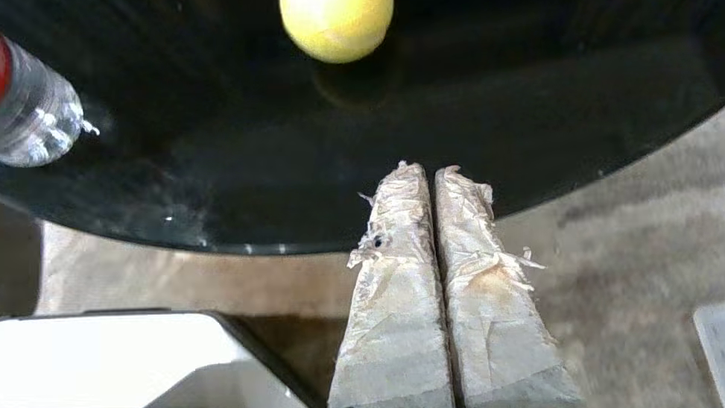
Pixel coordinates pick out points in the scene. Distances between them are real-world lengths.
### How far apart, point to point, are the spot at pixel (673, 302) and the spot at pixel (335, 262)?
Estimated: 18.8 in.

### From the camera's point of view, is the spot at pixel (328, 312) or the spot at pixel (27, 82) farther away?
The more distant is the spot at pixel (328, 312).

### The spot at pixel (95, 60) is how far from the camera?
13.5 in or so.

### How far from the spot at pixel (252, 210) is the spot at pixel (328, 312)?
I'd say 17.2 in.

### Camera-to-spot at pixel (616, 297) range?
It's about 25.2 in away.

